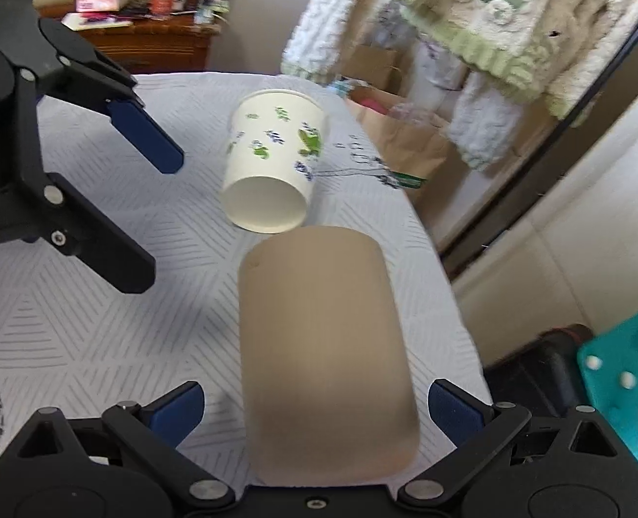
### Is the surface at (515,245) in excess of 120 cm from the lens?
no

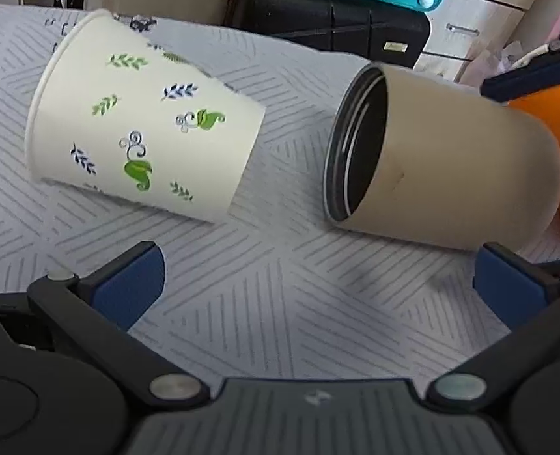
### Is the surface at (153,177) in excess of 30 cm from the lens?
no

